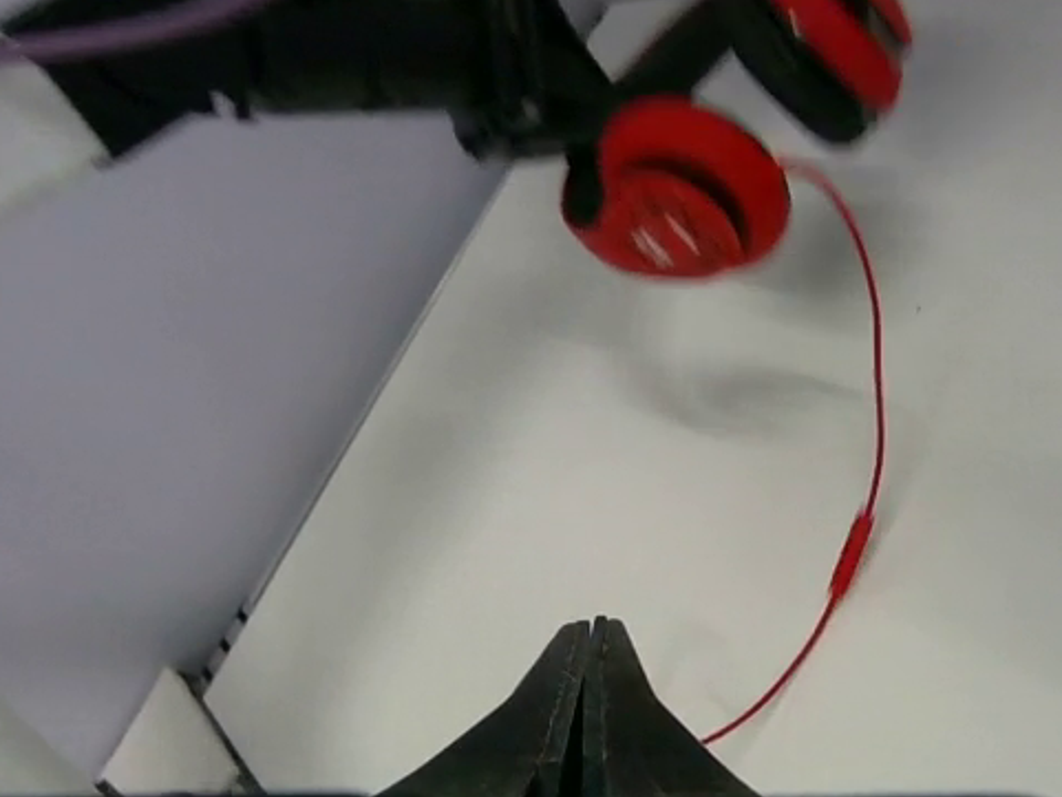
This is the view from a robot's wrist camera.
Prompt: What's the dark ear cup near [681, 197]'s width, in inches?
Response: ~3.0 in

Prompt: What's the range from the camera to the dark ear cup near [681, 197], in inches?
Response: ~13.4 in

